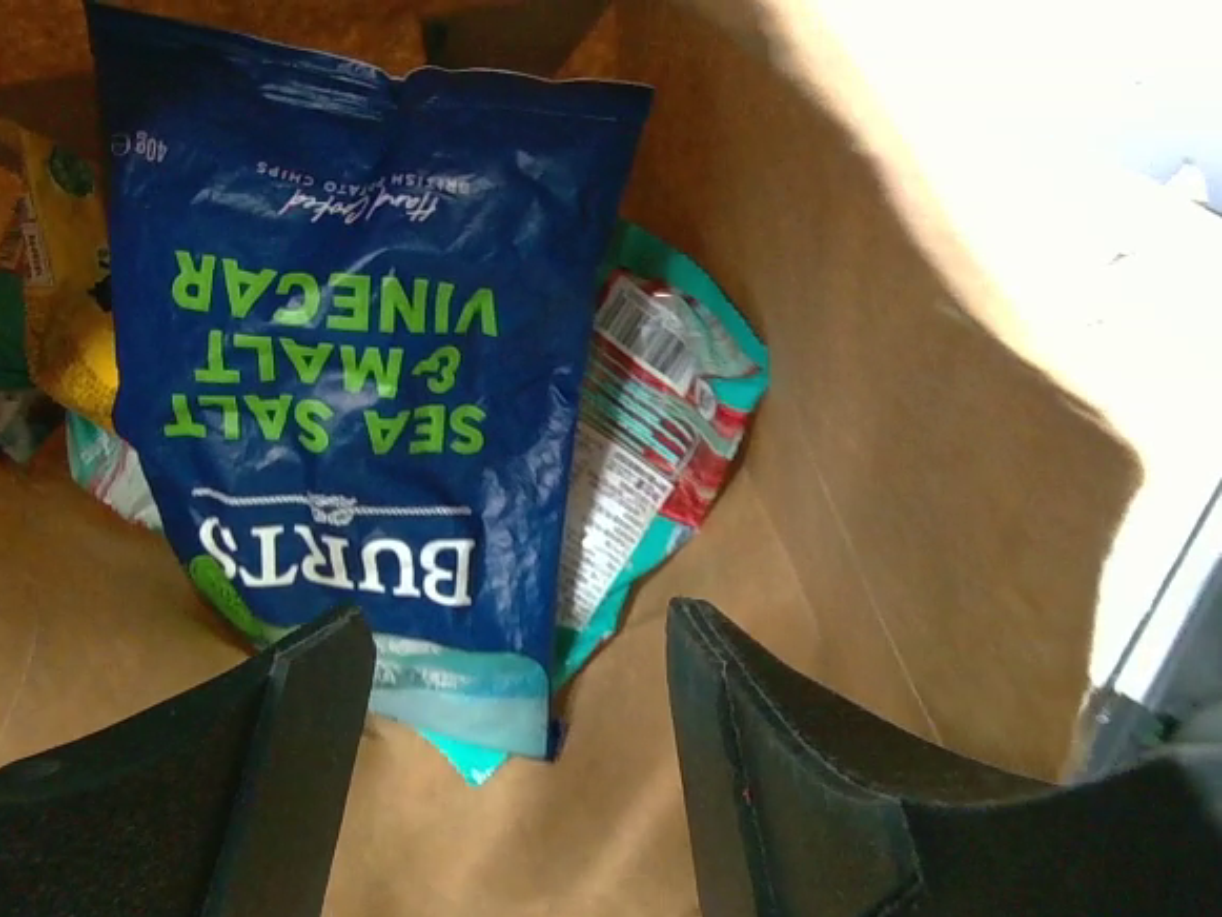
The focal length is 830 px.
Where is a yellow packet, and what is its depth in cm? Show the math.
Location: (70, 324)
Edges: (64, 150), (73, 409)
Apparent size = sqrt((73 - 64)^2 + (409 - 150)^2) = 259 px
Physical size: about 8.3 cm
Depth = focal length * physical size / apparent size = 830 * 8.3 / 259 = 26.6 cm
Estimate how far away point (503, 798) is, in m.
0.238
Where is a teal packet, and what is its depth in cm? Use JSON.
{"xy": [678, 367], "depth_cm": 23.4}
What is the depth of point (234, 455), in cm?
21.1
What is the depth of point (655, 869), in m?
0.219
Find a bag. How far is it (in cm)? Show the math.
Location: (360, 251)
Edges: (118, 351), (576, 419)
Apparent size = sqrt((576 - 118)^2 + (419 - 351)^2) = 463 px
Physical size: about 11.6 cm
Depth = focal length * physical size / apparent size = 830 * 11.6 / 463 = 20.8 cm
